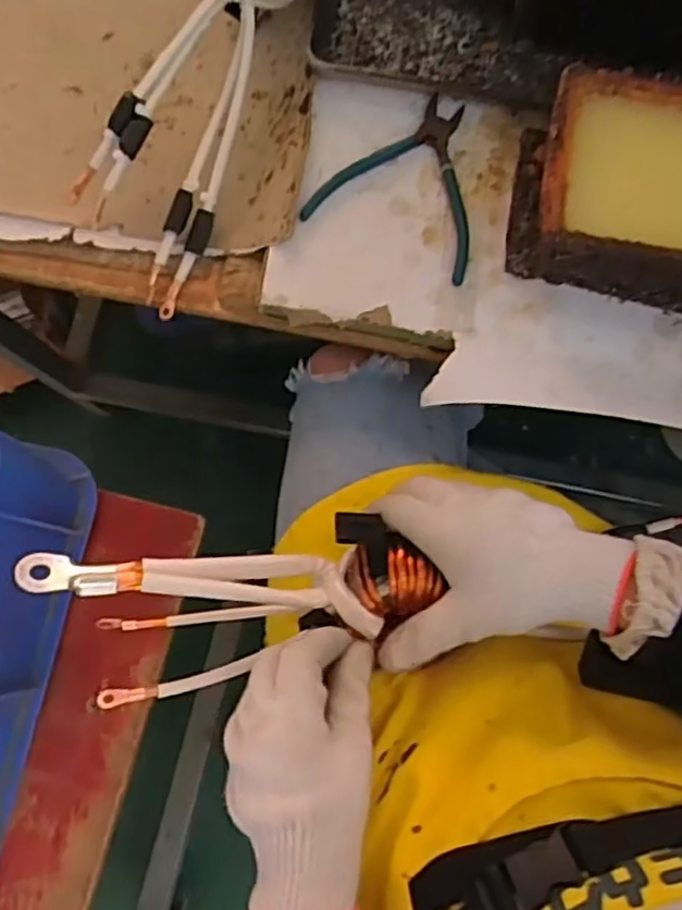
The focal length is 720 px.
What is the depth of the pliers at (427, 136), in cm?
53.4
